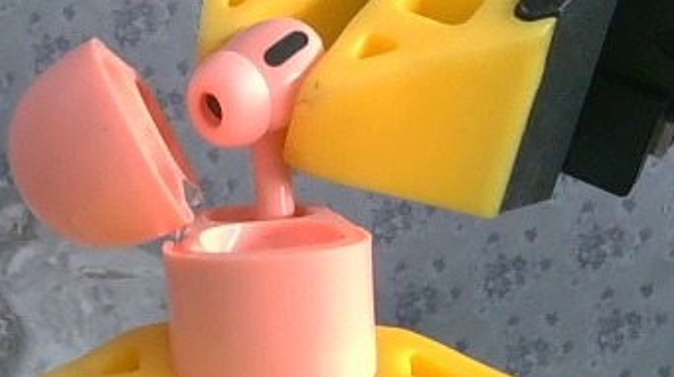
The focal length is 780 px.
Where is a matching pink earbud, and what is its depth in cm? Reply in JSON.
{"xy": [242, 93], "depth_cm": 10.3}
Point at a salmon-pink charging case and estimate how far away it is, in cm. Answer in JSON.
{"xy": [273, 306], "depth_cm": 7.0}
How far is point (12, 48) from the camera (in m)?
0.723
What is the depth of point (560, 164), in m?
0.140
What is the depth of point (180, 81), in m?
0.709
